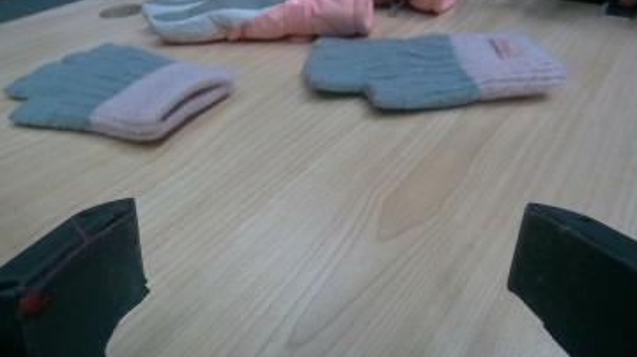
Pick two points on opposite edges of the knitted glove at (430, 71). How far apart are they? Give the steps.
Physical size ~ 15.5 cm
Edge pixels: (307, 76), (563, 67)
Size in the image = sqrt((563 - 307)**2 + (76 - 67)**2) = 256 px
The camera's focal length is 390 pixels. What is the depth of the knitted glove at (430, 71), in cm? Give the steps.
Depth = focal length * physical size / size in the image = 390 * 15.5 / 256 = 23.6 cm
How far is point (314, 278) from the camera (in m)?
0.150
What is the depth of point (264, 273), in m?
0.153
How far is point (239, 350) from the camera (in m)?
0.129
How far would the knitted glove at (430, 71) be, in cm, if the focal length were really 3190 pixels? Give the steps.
Depth = focal length * physical size / size in the image = 3190 * 15.5 / 256 = 193.1 cm
